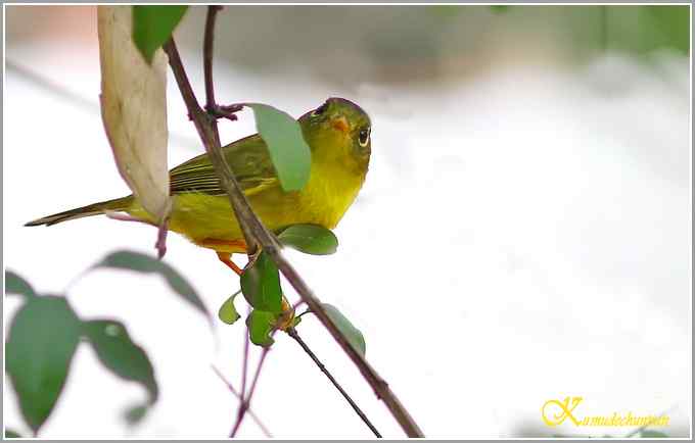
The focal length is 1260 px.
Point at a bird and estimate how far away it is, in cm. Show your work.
Position in the image: (261, 183)
Edge pixels: (28, 226), (368, 152)
Size in pixels = sqrt((368 - 28)^2 + (226 - 152)^2) = 348 px
True size ≈ 9.6 cm
Distance from the camera = focal length * true size / size in pixels = 1260 * 9.6 / 348 = 34.8 cm
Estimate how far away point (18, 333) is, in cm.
23.3
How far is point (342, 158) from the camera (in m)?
0.365
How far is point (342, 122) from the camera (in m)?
0.363
